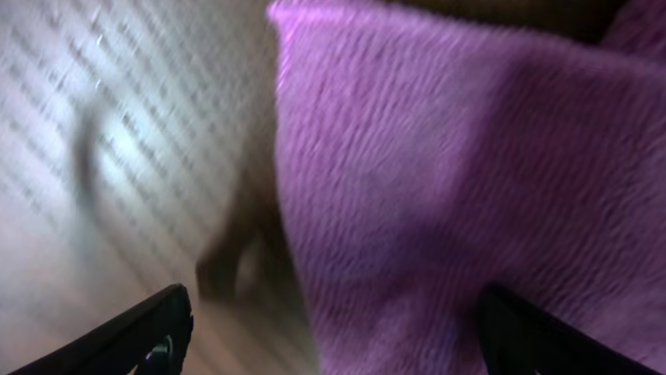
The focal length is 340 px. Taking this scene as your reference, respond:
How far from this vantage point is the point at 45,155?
83mm

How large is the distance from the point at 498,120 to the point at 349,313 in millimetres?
64

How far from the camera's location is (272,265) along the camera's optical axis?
0.099m

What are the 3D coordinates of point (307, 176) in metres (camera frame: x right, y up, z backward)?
(-0.006, 0.003, -0.084)

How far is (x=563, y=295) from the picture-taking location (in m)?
0.090

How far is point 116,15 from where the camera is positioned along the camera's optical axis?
0.239 feet

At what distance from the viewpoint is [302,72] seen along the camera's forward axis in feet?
0.246

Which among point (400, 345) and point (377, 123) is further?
point (400, 345)

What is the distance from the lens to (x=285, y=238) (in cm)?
9.6

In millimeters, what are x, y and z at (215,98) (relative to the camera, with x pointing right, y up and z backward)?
(-28, 21, -81)

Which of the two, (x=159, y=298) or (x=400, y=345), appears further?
(x=400, y=345)

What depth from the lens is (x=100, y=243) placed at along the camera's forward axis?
9.3 cm

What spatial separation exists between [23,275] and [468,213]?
0.406 feet

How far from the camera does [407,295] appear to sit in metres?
0.096

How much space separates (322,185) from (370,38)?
35 millimetres

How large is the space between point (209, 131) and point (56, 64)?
3.6 centimetres

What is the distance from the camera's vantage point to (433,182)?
84mm

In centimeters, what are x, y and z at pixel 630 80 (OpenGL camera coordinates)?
(6.4, 2.3, -7.3)

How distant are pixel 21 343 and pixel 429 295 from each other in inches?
4.94

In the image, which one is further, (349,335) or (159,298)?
(349,335)
